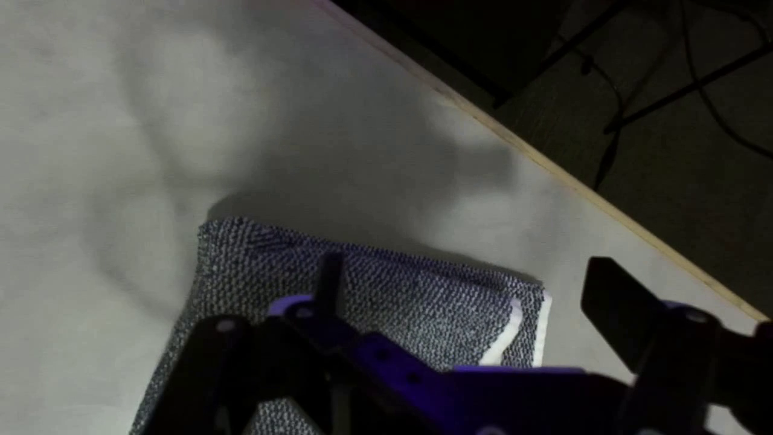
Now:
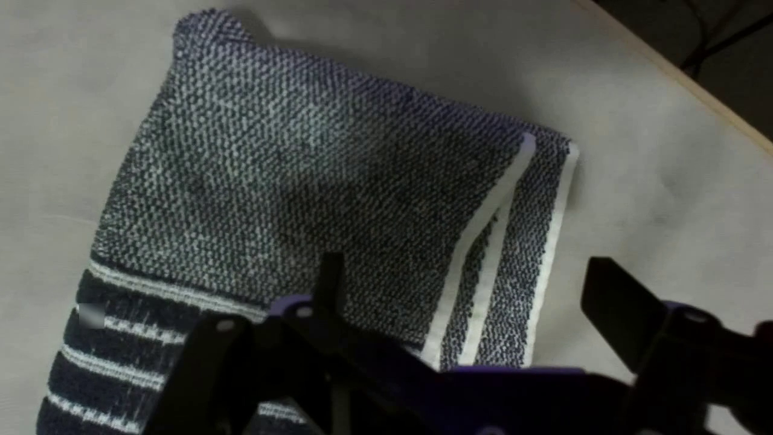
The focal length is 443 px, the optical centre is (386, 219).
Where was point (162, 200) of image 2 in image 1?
hidden
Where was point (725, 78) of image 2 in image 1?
[642, 139]
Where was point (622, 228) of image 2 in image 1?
[590, 356]
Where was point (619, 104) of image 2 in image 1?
[579, 248]
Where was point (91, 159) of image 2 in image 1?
[113, 347]
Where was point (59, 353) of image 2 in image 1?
out of view
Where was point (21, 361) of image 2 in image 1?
out of view
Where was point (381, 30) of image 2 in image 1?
[379, 201]
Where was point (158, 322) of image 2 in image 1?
out of view
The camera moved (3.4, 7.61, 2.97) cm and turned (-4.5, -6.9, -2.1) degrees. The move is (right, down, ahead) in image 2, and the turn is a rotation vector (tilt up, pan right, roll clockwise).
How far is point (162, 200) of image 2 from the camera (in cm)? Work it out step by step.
Same point in image 1: hidden, so can't triangulate
Depth by eye ≈ 19.2 cm
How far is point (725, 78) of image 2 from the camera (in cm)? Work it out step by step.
Same point in image 1: (642, 139)
Lens distortion: small
With the camera's turn undone = (642, 139) rotated by (4.5, 6.9, 2.1) degrees = (728, 106)
Disparity in y = 106 − 78 = 28 px
Pixels from centre = 106 − 219 = -113 px
Depth = (focal length × move down − pixels from centre × move ahead) ÷ disparity = (443 × 7.61 − (-113) × 2.97) ÷ 28 = (3371.23 − (-335.61)) ÷ 28 = 3706.84 ÷ 28 = 132.4 cm
